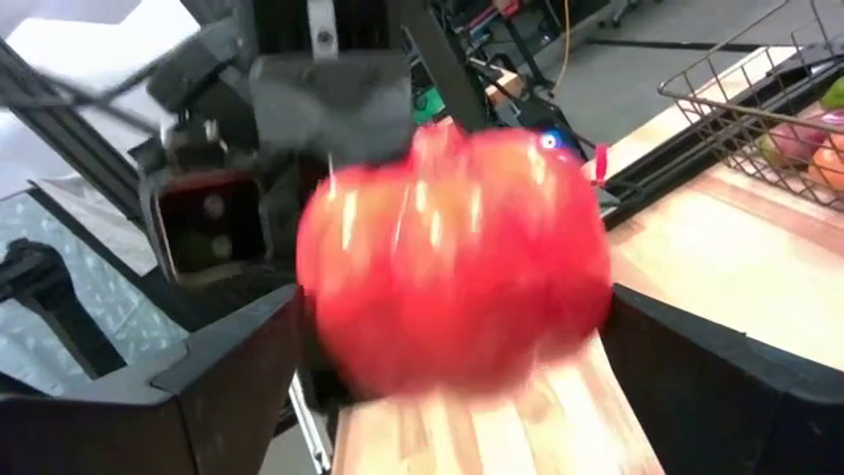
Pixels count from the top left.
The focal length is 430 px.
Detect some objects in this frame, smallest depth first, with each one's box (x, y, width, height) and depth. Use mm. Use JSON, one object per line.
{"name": "black wire basket", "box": [659, 0, 185, 211], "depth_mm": 386}
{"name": "green fruit", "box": [757, 135, 32, 33], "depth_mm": 423}

